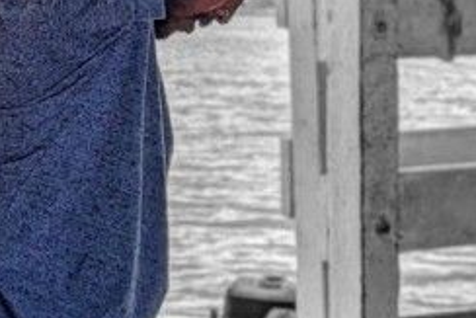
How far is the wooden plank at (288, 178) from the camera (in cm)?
368.5
